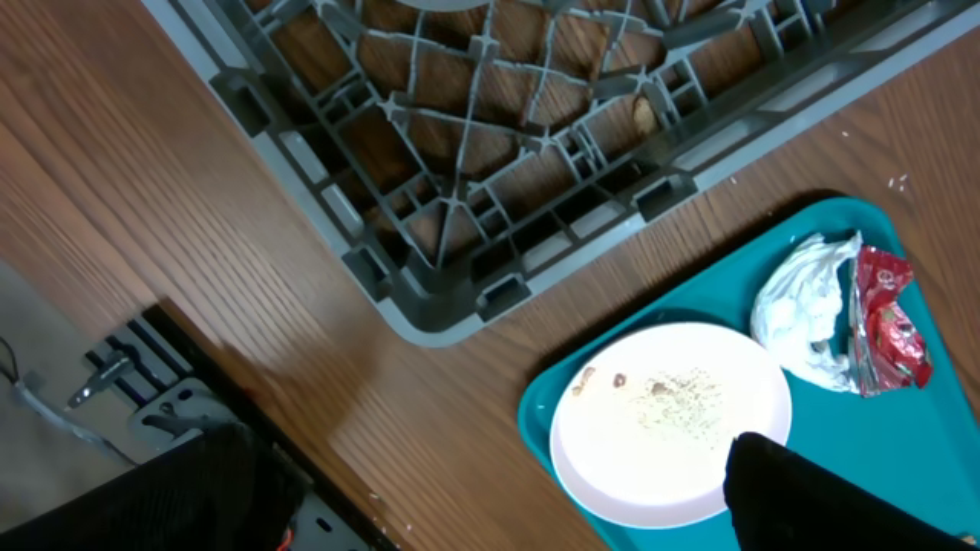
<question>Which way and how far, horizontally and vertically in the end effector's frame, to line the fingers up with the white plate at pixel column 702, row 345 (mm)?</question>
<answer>158 mm to the right; 137 mm down.</answer>
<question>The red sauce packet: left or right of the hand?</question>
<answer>Right.</answer>
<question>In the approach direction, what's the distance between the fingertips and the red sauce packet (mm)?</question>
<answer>237 mm.</answer>
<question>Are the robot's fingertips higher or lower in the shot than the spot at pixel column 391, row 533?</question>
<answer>Higher.</answer>
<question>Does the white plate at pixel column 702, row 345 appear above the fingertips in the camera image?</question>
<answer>Yes.</answer>
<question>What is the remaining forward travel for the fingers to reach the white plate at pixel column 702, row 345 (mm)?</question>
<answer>240 mm.</answer>
